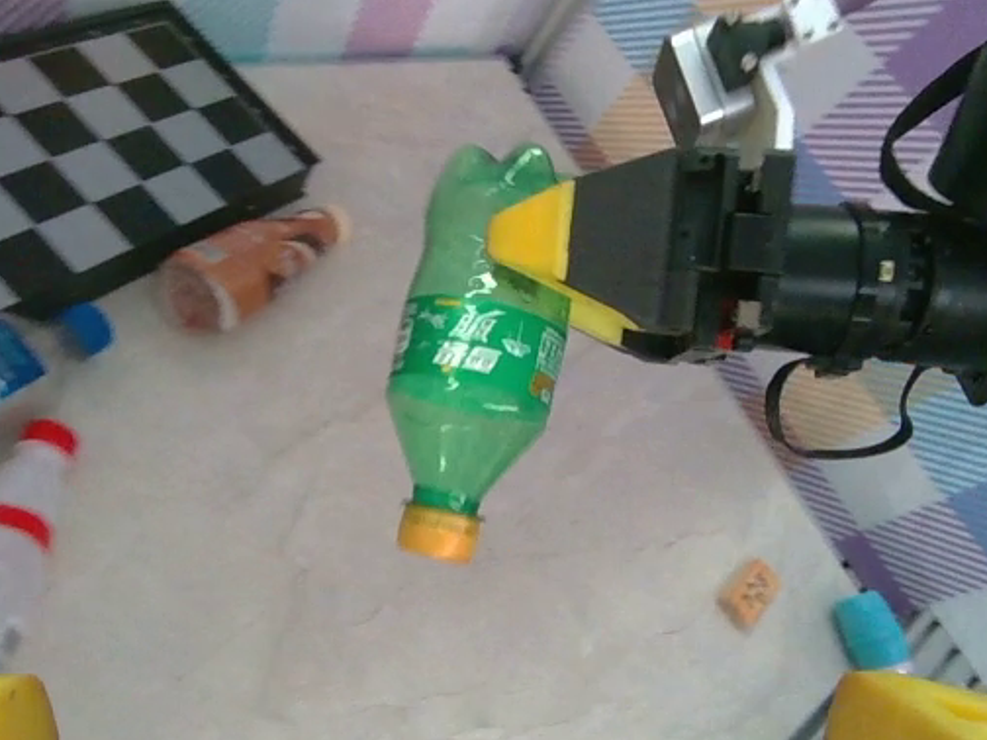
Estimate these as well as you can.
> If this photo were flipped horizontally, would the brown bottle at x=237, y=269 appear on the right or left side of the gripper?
Right.
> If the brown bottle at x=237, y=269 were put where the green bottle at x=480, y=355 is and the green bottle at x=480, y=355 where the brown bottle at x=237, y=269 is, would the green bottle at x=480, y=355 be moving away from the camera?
Yes.
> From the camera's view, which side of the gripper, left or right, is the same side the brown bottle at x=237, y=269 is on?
Left.
